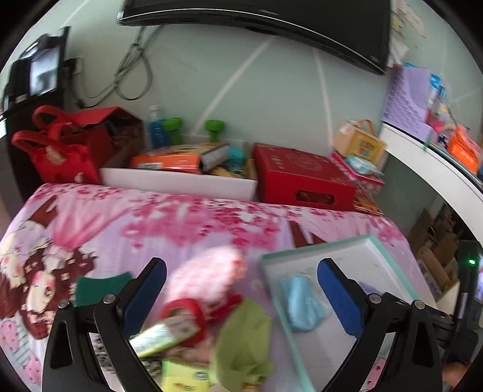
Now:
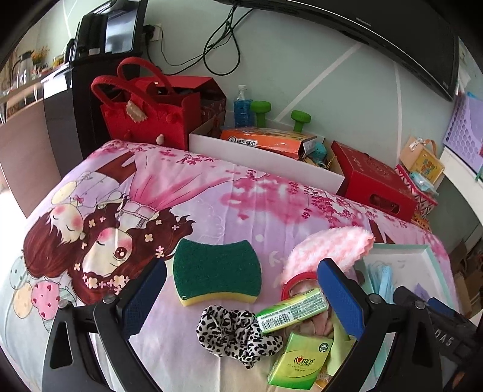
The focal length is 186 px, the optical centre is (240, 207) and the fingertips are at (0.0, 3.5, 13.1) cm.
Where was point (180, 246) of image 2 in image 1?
[78, 282]
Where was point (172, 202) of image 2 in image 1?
[82, 240]
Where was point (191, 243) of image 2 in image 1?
[87, 279]
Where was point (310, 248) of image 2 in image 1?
[181, 274]
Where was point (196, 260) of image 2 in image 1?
[89, 294]
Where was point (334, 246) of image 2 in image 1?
[203, 271]
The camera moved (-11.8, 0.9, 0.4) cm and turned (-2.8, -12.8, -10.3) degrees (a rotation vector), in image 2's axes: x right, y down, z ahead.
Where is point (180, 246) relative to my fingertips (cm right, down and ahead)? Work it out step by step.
In image 1: (78, 282)
Lens distortion: too large to triangulate
Depth ≈ 20.2 cm
Right of the camera ≈ -6.8 cm
Down from the camera ≈ 4.5 cm
Offset = (right, down, depth) - fingertips = (-6.8, 4.5, 20.2) - (0.0, 3.5, 13.1) = (-6.8, 1.0, 7.1) cm
If I closed now, would that point be between the fingertips? no
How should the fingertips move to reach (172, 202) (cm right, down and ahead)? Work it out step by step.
In image 1: (82, 240)
Lens distortion: too large to triangulate
Depth ≈ 29.6 cm
Right of the camera ≈ -11.4 cm
Down from the camera ≈ -0.9 cm
Offset = (right, down, depth) - fingertips = (-11.4, -0.9, 29.6) - (0.0, 3.5, 13.1) = (-11.4, -4.4, 16.5) cm
If I closed now, would that point be between the fingertips? no
